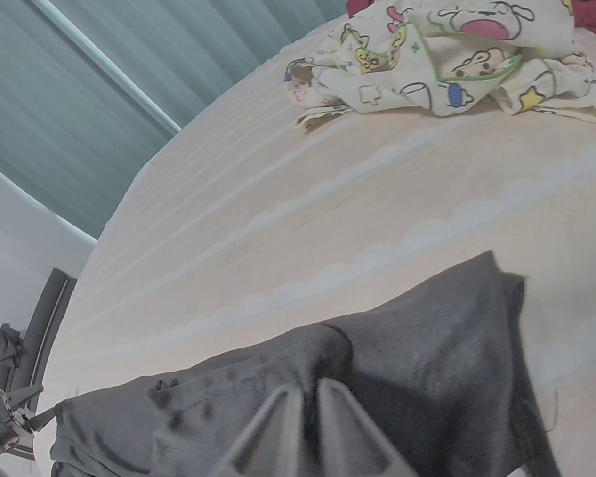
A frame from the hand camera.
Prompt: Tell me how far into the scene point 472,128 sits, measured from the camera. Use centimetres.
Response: 13.7 centimetres

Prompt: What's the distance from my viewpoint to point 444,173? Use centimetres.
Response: 13.3 centimetres

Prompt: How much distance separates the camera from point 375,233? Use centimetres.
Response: 13.9 centimetres

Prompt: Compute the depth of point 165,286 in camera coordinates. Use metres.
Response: 0.256 metres

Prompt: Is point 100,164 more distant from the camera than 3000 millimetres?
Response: nope

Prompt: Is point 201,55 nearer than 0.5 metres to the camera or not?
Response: nope

